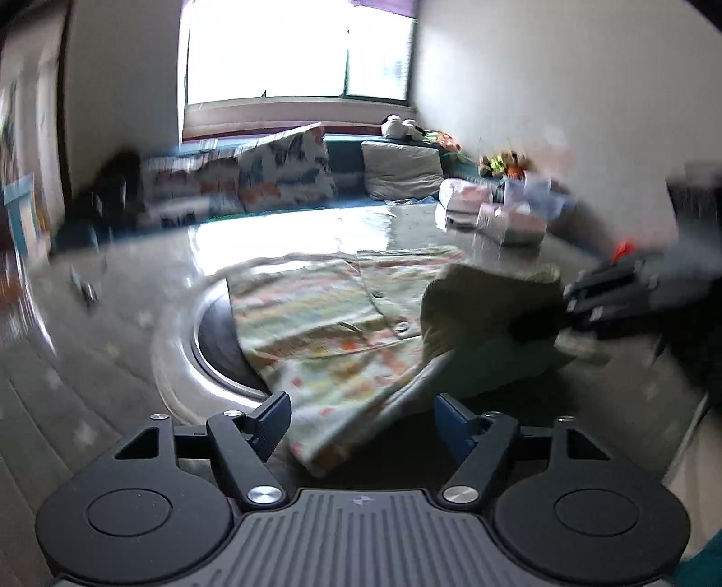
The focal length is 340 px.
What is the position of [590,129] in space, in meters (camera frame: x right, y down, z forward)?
(1.318, -1.093, 1.387)

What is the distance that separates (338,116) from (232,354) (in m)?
2.816

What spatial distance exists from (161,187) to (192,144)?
17.69 inches

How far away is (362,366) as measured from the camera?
27.4cm

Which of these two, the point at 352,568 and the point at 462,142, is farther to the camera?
the point at 462,142

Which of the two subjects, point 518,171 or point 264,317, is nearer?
point 264,317

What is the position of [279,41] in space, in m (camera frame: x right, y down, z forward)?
(-0.702, -2.305, 2.021)

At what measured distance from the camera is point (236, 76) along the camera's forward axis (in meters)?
2.063

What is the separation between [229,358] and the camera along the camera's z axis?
0.291 meters

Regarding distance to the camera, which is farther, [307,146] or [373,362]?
[307,146]

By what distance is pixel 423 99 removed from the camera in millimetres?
2601

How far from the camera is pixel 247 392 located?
25.9 cm

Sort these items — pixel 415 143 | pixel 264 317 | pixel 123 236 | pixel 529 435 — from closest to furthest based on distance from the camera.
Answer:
pixel 529 435, pixel 264 317, pixel 123 236, pixel 415 143

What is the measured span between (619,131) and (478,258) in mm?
1686

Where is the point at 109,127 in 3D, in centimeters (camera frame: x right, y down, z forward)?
(-151.3, -113.2, 131.5)

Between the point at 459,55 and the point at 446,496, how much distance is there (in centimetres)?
304.1

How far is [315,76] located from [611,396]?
307.1 centimetres

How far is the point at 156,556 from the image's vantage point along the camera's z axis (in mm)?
37

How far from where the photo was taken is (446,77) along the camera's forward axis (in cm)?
226.2

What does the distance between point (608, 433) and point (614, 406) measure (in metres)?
0.045

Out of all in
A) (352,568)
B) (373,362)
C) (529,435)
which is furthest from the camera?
(373,362)

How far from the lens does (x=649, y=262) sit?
0.180 meters

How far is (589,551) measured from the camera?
37mm
